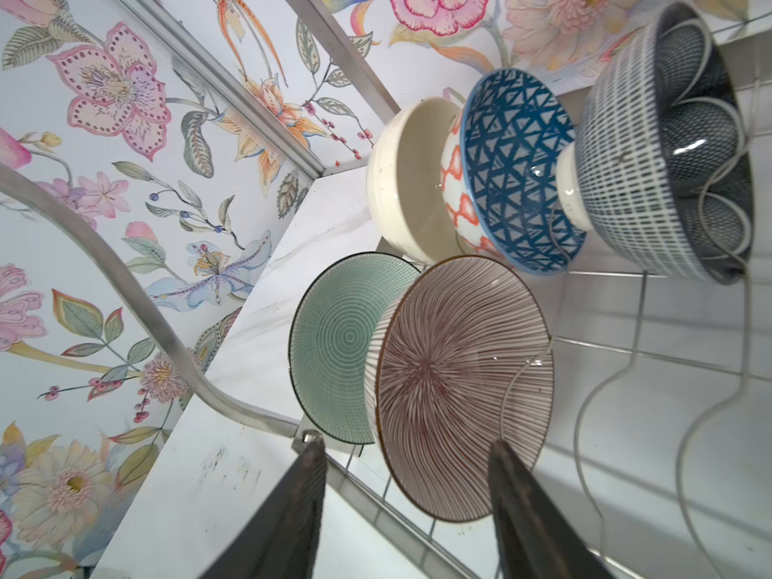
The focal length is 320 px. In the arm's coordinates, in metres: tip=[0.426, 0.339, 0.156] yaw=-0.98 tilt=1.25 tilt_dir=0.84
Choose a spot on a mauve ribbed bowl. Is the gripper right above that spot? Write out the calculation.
Mauve ribbed bowl: at (457, 386)
Where the gripper would land: (547, 509)
Error right in the image ≈ -0.020 m
Error up in the image ≈ 0.053 m
Image right, in the arm's axes = (cos(yaw), sin(yaw)) = (cos(-0.98), sin(-0.98)) = (0.557, -0.830)
Image up, in the arm's axes = (-sin(yaw), cos(yaw)) = (0.830, 0.557)
Move = error right * image right + error up * image up = -0.020 * (0.557, -0.830) + 0.053 * (0.830, 0.557) = (0.033, 0.046) m
Target = tip + move = (0.426, 0.339) + (0.033, 0.046) = (0.459, 0.385) m
Distance to move = sqrt(0.033^2 + 0.046^2) = 0.057 m
Lined up (within 0.02 m)? 0.057 >= 0.02, so no
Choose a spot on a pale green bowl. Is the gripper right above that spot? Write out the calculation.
Pale green bowl: at (337, 345)
Where the gripper would land: (547, 509)
Error right in the image ≈ -0.080 m
Error up in the image ≈ 0.079 m
Image right, in the arm's axes = (cos(yaw), sin(yaw)) = (cos(-0.98), sin(-0.98)) = (0.557, -0.830)
Image up, in the arm's axes = (-sin(yaw), cos(yaw)) = (0.830, 0.557)
Move = error right * image right + error up * image up = -0.080 * (0.557, -0.830) + 0.079 * (0.830, 0.557) = (0.021, 0.110) m
Target = tip + move = (0.426, 0.339) + (0.021, 0.110) = (0.447, 0.449) m
Distance to move = sqrt(0.021^2 + 0.110^2) = 0.112 m
Lined up (within 0.02 m)? 0.112 >= 0.02, so no
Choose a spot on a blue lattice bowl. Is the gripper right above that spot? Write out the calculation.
Blue lattice bowl: at (512, 170)
Where the gripper would land: (547, 509)
Error right in the image ≈ 0.050 m (measured in the arm's xy plane; from this camera angle, the point appears left of the landing spot)
Error up in the image ≈ 0.191 m
Image right, in the arm's axes = (cos(yaw), sin(yaw)) = (cos(-0.98), sin(-0.98)) = (0.557, -0.830)
Image up, in the arm's axes = (-sin(yaw), cos(yaw)) = (0.830, 0.557)
Move = error right * image right + error up * image up = 0.050 * (0.557, -0.830) + 0.191 * (0.830, 0.557) = (0.186, 0.065) m
Target = tip + move = (0.426, 0.339) + (0.186, 0.065) = (0.612, 0.404) m
Distance to move = sqrt(0.186^2 + 0.065^2) = 0.197 m
Lined up (within 0.02 m)? 0.197 >= 0.02, so no
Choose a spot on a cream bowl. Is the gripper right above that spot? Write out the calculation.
Cream bowl: at (403, 175)
Where the gripper would land: (547, 509)
Error right in the image ≈ -0.005 m
Error up in the image ≈ 0.154 m
Image right, in the arm's axes = (cos(yaw), sin(yaw)) = (cos(-0.98), sin(-0.98)) = (0.557, -0.830)
Image up, in the arm's axes = (-sin(yaw), cos(yaw)) = (0.830, 0.557)
Move = error right * image right + error up * image up = -0.005 * (0.557, -0.830) + 0.154 * (0.830, 0.557) = (0.125, 0.090) m
Target = tip + move = (0.426, 0.339) + (0.125, 0.090) = (0.551, 0.429) m
Distance to move = sqrt(0.125^2 + 0.090^2) = 0.154 m
Lined up (within 0.02 m)? 0.154 >= 0.02, so no
